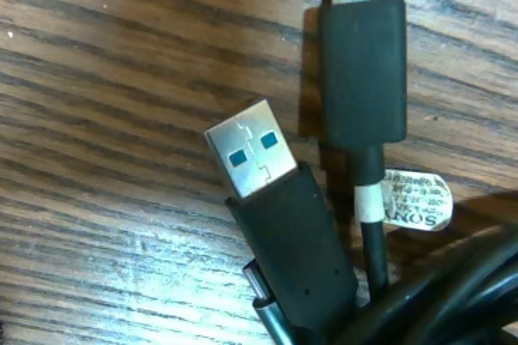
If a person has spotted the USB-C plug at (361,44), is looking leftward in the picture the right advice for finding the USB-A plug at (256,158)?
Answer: Yes
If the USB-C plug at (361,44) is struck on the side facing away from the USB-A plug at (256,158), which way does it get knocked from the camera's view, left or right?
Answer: Left
